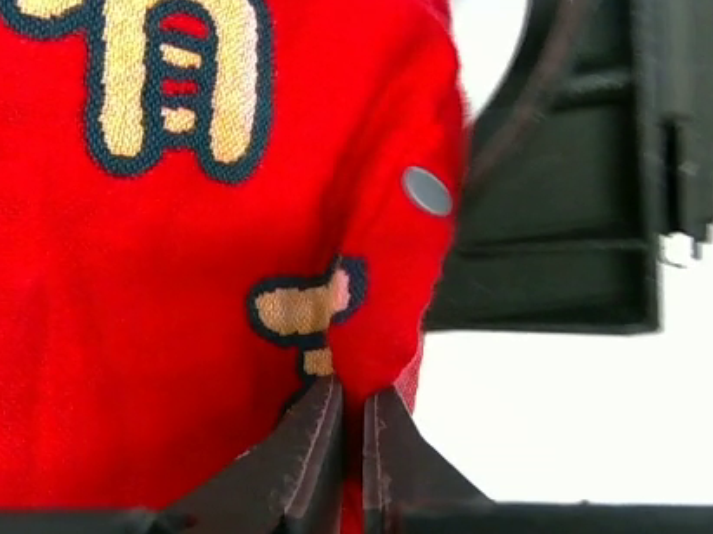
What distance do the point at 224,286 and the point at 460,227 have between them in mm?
66

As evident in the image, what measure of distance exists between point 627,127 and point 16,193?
14.1cm

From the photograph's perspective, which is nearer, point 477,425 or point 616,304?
point 616,304

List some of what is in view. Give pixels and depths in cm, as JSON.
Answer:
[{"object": "metal snap", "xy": [427, 191], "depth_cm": 16.0}]

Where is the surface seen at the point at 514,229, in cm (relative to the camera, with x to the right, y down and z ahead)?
(4.2, -1.0, 18.1)

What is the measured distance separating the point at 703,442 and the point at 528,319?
0.277m

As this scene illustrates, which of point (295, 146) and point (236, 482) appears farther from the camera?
point (295, 146)

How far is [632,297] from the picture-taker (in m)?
0.178

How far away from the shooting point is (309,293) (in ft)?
0.531

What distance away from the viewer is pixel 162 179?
0.500 ft

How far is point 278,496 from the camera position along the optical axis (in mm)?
83

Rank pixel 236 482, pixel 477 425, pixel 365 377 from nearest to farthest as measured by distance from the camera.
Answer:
pixel 236 482 < pixel 365 377 < pixel 477 425

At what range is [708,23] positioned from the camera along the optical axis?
170mm

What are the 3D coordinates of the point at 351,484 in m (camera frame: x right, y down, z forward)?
(-0.001, 0.041, 0.127)

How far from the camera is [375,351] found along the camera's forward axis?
0.133 m

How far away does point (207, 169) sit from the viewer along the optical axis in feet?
0.512

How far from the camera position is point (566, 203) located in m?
0.176

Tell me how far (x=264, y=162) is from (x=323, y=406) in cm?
6.5
